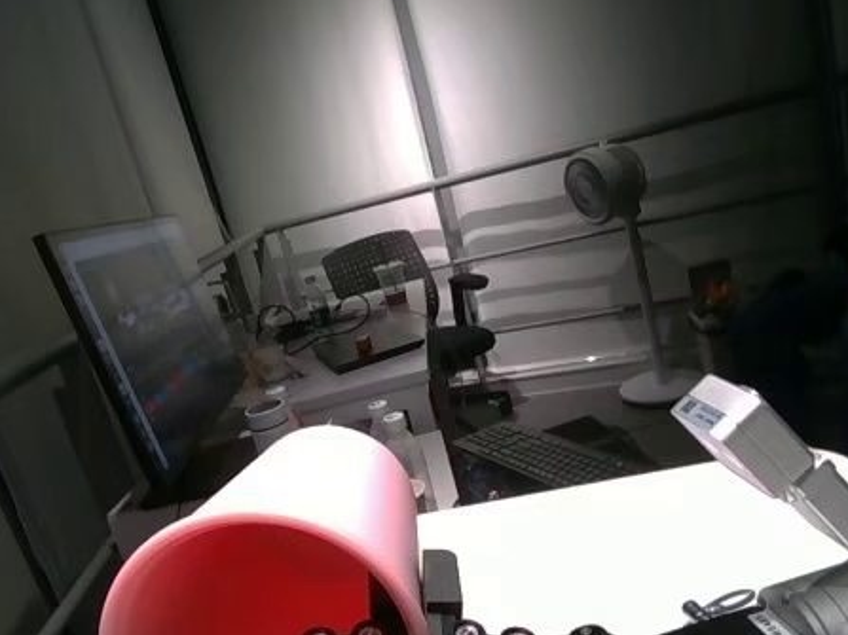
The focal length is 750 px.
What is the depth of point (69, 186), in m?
1.880
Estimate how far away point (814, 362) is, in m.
1.993
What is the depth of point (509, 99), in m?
2.976
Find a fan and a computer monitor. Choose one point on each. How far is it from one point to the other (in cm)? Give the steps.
Fan: at (604, 175), depth ≈ 261.7 cm
Computer monitor: at (128, 279), depth ≈ 112.9 cm
Difference in the image plane ≈ 130.3 cm
Depth difference = 261.7 - 112.9 = 148.8 cm
Distance = sqrt(difference in the image plane^2 + depth difference^2) = sqrt(130.3^2 + 148.8^2) = 197.8 cm
